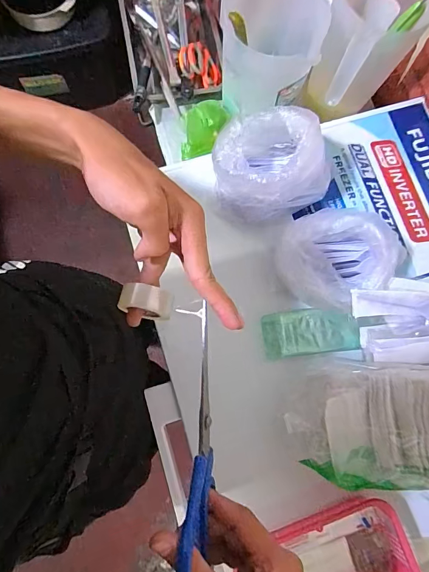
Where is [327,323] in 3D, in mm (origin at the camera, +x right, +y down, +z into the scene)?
(179, 59, 563)

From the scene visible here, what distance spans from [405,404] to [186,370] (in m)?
0.303

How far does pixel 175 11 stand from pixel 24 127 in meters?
0.741

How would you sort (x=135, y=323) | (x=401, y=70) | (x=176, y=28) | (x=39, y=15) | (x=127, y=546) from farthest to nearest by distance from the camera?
1. (x=127, y=546)
2. (x=39, y=15)
3. (x=176, y=28)
4. (x=401, y=70)
5. (x=135, y=323)

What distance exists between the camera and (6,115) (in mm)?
262

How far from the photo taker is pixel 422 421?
41.8cm

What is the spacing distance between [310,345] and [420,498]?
270 mm

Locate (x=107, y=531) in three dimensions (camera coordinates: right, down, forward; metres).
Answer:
(-0.393, 0.904, 1.305)

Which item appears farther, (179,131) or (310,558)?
(179,131)

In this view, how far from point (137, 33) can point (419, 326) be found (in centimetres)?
86.4

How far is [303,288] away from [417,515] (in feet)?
1.222

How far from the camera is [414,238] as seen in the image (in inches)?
23.43

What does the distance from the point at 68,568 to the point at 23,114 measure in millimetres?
1554

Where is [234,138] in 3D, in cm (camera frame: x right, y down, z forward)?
(2.8, -21.2, 50.8)

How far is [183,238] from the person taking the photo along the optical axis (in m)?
0.262

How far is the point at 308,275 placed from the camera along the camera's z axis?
1.655 feet

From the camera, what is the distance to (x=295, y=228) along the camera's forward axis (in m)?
0.527

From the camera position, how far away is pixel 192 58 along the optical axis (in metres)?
0.757

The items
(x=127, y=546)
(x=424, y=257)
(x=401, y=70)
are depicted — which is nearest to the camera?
(x=424, y=257)

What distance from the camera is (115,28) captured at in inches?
46.96

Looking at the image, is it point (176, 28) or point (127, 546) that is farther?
point (127, 546)

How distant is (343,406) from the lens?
17.39 inches
